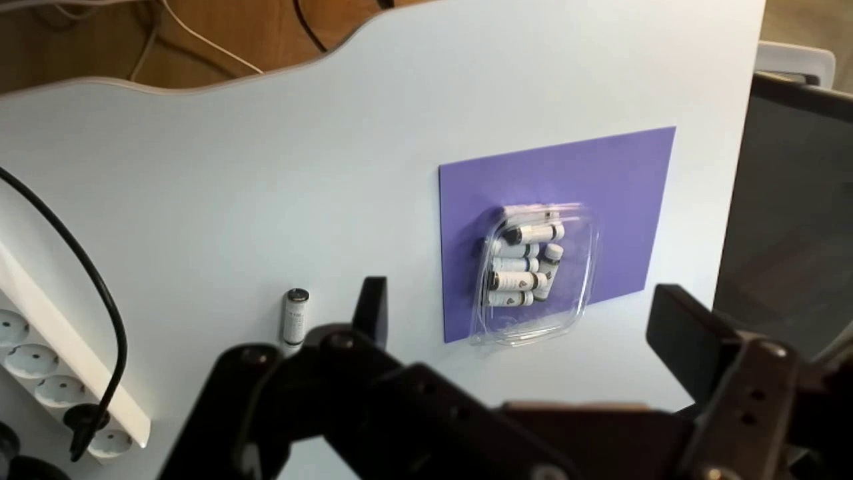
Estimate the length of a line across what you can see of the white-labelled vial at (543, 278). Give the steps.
True size: about 8.1 cm
Edges: (536, 300), (556, 244)
Size in the image = sqrt((556 - 536)^2 + (300 - 244)^2) = 59 px
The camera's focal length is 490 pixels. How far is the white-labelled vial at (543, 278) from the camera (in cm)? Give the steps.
Depth = focal length * true size / size in the image = 490 * 8.1 / 59 = 67.3 cm
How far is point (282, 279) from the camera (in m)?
0.54
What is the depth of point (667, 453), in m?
0.09
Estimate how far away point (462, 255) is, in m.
0.61
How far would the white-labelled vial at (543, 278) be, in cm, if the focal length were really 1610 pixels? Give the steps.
Depth = focal length * true size / size in the image = 1610 * 8.1 / 59 = 221.0 cm
